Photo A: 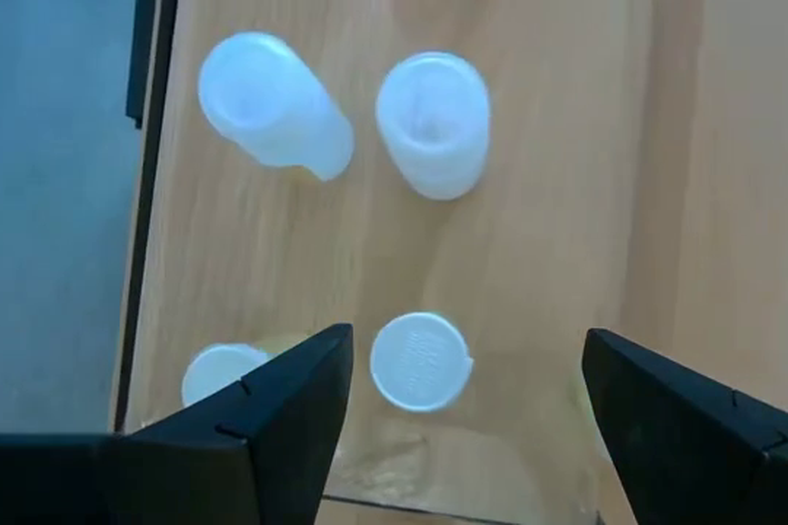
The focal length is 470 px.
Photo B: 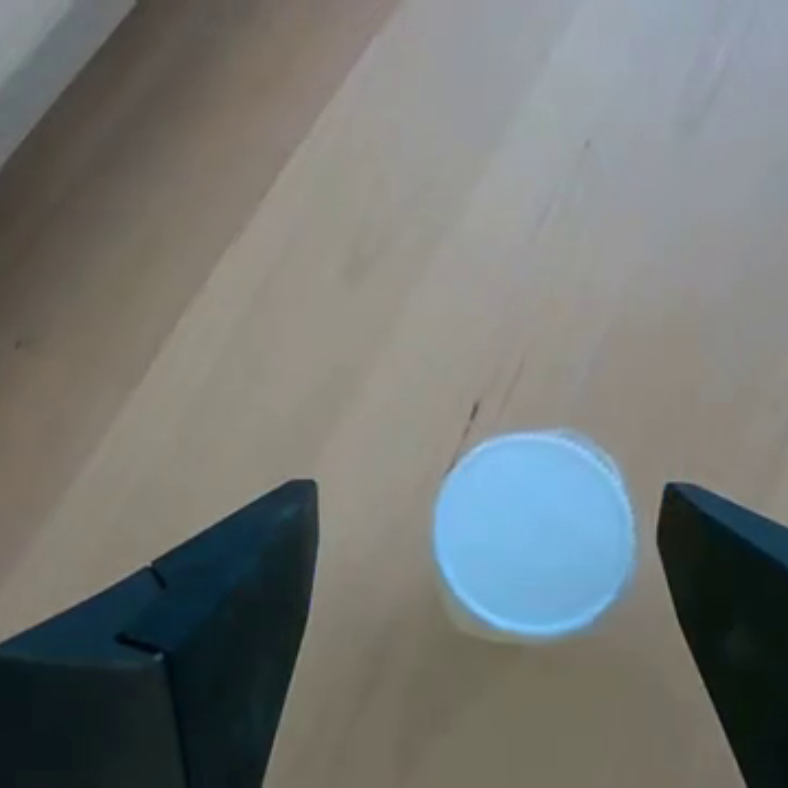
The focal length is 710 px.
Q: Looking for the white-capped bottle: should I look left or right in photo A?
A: left
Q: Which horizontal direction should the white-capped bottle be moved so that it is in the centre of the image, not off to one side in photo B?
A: left
